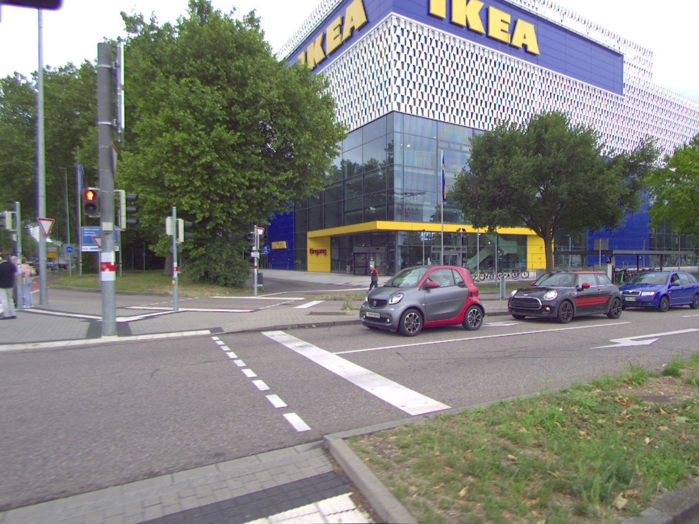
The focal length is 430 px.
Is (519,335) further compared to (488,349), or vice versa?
(519,335)

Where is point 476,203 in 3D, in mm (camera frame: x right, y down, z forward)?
(8953, -3942, 29904)

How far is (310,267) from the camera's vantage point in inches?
2242

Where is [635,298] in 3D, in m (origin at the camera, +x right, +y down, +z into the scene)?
(10.20, 1.23, 14.94)

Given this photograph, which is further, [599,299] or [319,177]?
[319,177]

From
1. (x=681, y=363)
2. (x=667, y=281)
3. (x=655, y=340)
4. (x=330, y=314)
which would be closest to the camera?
(x=681, y=363)

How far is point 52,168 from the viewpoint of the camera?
47387 mm

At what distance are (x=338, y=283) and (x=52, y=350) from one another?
79.6 feet

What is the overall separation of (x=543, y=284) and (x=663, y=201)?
1484 inches

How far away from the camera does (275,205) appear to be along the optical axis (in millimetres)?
26443

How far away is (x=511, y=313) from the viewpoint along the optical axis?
12.8 m

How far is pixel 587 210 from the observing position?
25642 mm

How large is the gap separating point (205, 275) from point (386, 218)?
19.0 m

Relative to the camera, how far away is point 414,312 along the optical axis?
9384 millimetres

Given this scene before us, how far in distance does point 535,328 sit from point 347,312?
5416mm

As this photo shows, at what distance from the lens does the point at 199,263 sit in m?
25.7

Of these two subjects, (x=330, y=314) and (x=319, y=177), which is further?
(x=319, y=177)

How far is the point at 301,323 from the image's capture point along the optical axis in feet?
35.5

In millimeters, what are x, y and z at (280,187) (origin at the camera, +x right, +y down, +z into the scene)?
(-4242, -4447, 26892)

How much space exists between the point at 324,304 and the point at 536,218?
17.5 m

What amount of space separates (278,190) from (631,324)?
21.1 meters

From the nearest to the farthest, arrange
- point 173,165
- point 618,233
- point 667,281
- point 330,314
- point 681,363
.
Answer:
point 681,363, point 330,314, point 667,281, point 173,165, point 618,233

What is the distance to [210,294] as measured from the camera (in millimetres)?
22284
